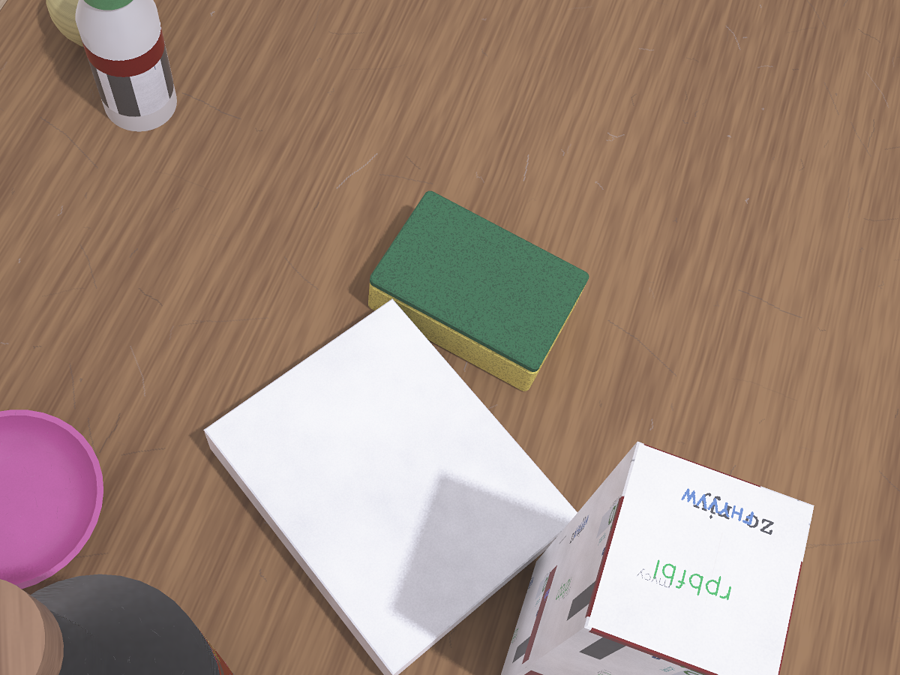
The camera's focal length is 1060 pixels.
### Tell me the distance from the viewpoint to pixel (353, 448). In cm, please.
The range from the camera to pixel (353, 448) is 52.9 centimetres.

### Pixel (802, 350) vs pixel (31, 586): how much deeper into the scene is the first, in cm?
How much farther pixel (802, 350) is than pixel (31, 586) from the camera: 9.5 centimetres.

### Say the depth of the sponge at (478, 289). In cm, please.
The estimated depth of the sponge at (478, 289) from the camera is 56.9 centimetres.

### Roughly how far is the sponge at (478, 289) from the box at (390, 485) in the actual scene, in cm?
The sponge at (478, 289) and the box at (390, 485) sit about 11.8 centimetres from each other.

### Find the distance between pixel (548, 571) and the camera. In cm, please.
Pixel (548, 571) is at a depth of 48.1 centimetres.

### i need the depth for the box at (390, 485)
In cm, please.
The box at (390, 485) sits 52.4 centimetres from the camera.

